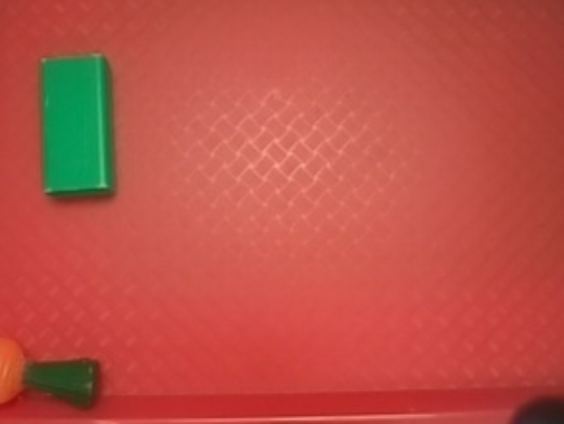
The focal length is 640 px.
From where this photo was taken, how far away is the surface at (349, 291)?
approx. 279 mm

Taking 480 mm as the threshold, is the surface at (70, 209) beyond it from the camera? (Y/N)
N

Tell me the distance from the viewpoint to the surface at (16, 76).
approx. 291 mm

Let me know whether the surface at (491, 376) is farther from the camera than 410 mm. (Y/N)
N

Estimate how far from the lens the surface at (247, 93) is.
approx. 292 mm

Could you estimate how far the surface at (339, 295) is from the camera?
approx. 278 mm

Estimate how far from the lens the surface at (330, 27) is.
approx. 299 mm

